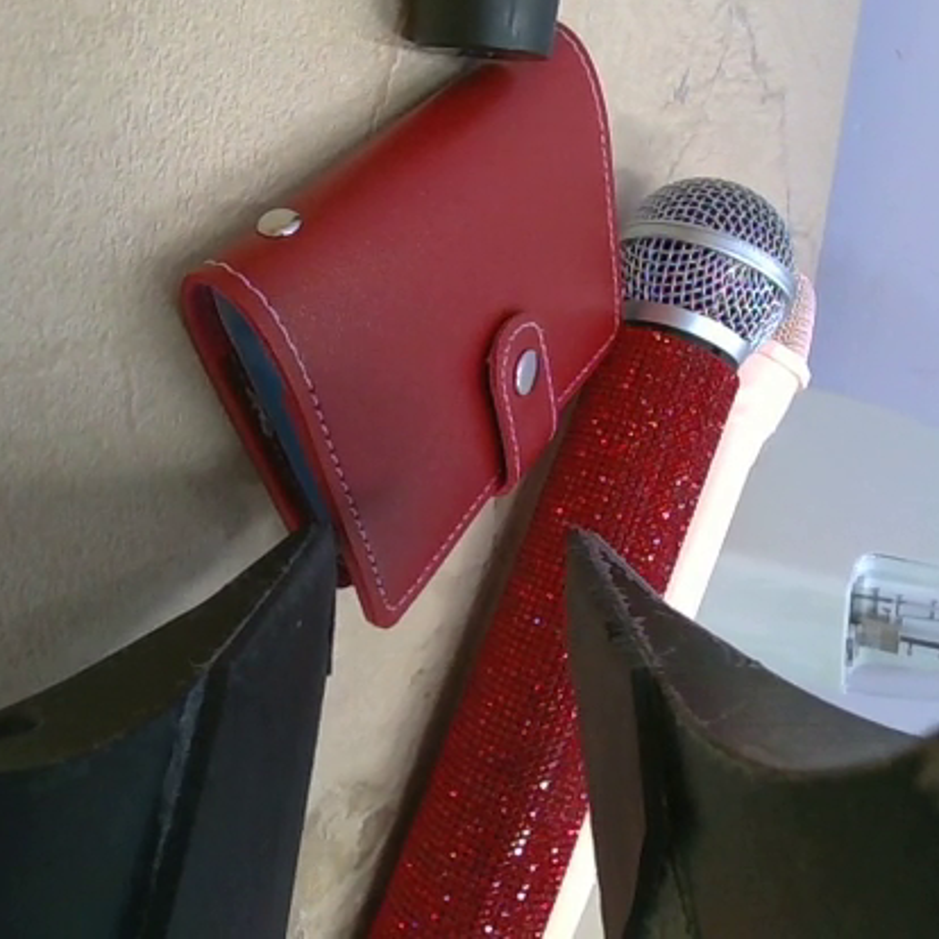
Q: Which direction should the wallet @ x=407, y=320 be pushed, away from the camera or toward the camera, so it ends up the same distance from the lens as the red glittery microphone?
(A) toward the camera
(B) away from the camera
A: (B) away from the camera
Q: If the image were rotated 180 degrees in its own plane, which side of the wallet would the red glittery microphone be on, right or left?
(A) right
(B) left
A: (B) left
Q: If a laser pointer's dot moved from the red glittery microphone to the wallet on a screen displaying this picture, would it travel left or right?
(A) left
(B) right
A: (A) left
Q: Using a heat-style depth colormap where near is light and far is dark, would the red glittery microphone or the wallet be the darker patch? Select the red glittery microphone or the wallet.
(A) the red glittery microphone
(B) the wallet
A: (A) the red glittery microphone
